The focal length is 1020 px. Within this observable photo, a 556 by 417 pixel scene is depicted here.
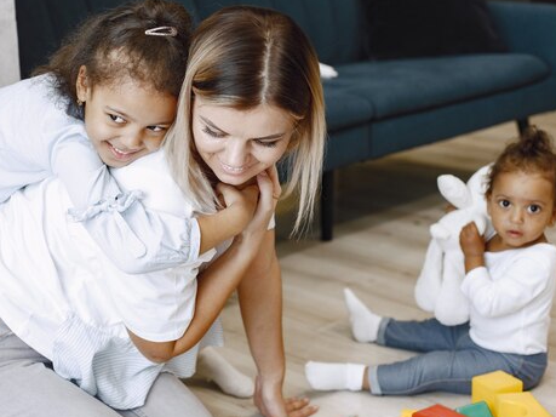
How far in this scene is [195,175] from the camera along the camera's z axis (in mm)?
1660

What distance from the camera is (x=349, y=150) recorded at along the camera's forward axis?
323 cm

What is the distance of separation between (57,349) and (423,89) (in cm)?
205

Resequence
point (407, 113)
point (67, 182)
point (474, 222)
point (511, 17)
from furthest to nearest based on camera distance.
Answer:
point (511, 17) → point (407, 113) → point (474, 222) → point (67, 182)

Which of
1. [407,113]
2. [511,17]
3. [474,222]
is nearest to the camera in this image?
[474,222]

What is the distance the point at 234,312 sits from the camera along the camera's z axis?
275cm

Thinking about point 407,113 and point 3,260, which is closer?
point 3,260

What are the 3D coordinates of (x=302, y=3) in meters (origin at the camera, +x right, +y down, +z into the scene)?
(0.09, -0.76, 3.80)

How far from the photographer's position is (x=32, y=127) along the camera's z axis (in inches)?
68.9

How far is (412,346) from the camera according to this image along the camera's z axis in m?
2.45

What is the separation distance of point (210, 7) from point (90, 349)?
6.48ft

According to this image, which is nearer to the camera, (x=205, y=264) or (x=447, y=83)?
(x=205, y=264)

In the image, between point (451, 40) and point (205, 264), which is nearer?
point (205, 264)

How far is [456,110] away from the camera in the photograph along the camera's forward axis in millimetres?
3622

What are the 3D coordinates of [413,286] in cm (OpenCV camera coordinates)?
(39, 22, 291)

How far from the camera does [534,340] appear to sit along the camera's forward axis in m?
2.25

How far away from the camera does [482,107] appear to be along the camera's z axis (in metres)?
3.72

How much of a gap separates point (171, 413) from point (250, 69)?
25.2 inches

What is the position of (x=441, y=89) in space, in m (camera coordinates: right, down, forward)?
(0.56, -0.41, 3.52)

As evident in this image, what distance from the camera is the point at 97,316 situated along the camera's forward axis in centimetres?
173

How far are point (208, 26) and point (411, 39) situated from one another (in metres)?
2.45

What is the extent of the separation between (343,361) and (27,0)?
1.39 m

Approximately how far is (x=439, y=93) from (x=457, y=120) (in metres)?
0.17
